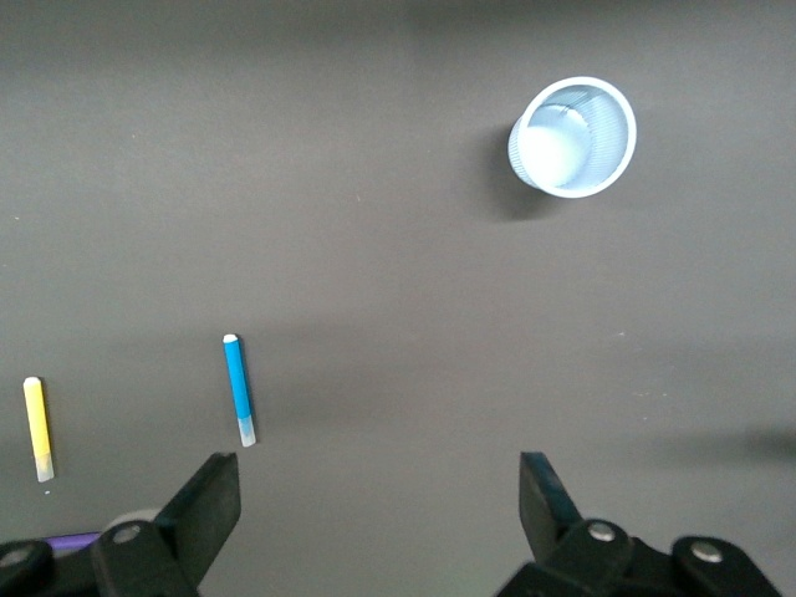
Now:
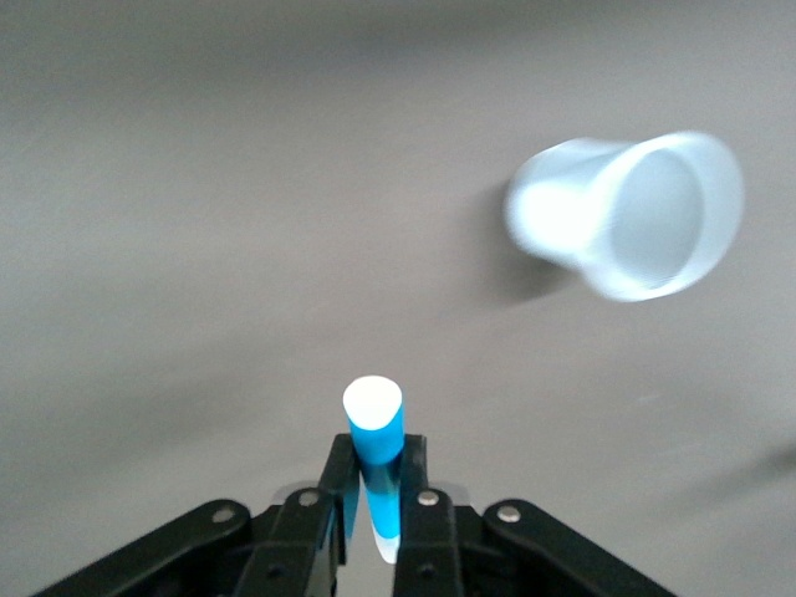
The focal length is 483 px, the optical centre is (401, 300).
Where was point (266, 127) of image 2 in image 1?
[341, 74]
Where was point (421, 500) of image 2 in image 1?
on the gripper
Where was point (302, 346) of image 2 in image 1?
[342, 223]
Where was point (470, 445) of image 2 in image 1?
[454, 333]
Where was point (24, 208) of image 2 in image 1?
[203, 107]
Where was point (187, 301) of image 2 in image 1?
[277, 178]
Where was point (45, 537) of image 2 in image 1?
[172, 317]
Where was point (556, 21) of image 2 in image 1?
[548, 17]
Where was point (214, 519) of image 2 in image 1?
on the gripper
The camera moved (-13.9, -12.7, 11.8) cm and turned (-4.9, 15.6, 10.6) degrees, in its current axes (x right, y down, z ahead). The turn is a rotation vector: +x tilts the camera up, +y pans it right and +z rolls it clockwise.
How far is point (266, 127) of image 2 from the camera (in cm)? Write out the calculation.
In image 1: (341, 74)
Lens distortion: small
Corrected for the turn = (341, 74) rotated by (4.9, -15.6, -10.6) degrees = (141, 28)
Disparity in x = 141 - 266 = -125 px
Pixels from centre = 141 - 401 = -260 px
Depth = (focal length * move right - pixels from centre * move ahead) / disparity = (483 * (-13.9) - (-260) * 11.8) / (-125) = (-6713.7 - (-3068)) / (-125) = -3645.7 / (-125) = 29.2 cm
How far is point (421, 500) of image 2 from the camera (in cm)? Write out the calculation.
In image 1: it moves with the camera, so can't triangulate
Estimated depth ≈ 11.8 cm
